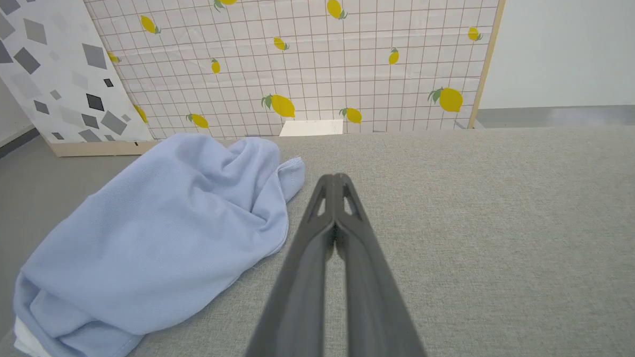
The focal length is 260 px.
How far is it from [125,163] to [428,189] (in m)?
1.288

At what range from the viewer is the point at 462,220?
0.880 ft

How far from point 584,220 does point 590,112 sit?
1248mm

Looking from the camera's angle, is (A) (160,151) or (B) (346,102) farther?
(B) (346,102)

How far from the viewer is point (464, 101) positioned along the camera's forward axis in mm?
868

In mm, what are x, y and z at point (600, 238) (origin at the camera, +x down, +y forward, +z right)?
(59, 231, 272)

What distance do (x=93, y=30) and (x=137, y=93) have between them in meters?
0.236

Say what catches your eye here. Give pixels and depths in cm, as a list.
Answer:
- grey speckled panel (43, 61): 90.5 cm
- garment (154, 237): 22.0 cm

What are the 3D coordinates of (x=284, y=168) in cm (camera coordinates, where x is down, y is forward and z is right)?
(-1.2, 29.4, -3.7)

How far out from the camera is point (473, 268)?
0.748ft

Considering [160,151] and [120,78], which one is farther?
[120,78]

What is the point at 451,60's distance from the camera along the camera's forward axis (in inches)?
31.03

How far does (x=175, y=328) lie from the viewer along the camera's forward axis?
21.9 cm

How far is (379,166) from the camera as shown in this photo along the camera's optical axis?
355 millimetres

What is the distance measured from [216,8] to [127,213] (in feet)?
2.565

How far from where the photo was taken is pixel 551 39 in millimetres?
868

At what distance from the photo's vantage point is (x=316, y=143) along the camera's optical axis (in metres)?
0.428

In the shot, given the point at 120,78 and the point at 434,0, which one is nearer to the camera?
the point at 434,0
